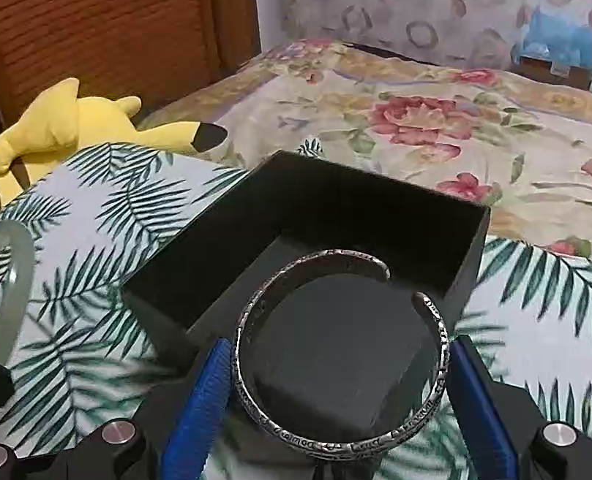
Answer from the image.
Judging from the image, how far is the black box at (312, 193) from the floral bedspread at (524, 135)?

roughly 34.2 in

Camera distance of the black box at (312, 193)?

10.1 in from the camera.

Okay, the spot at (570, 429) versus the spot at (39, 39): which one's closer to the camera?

The spot at (570, 429).

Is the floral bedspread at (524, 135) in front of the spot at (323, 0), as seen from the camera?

Yes.

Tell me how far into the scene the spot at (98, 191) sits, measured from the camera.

Estimated at 14.5 in.

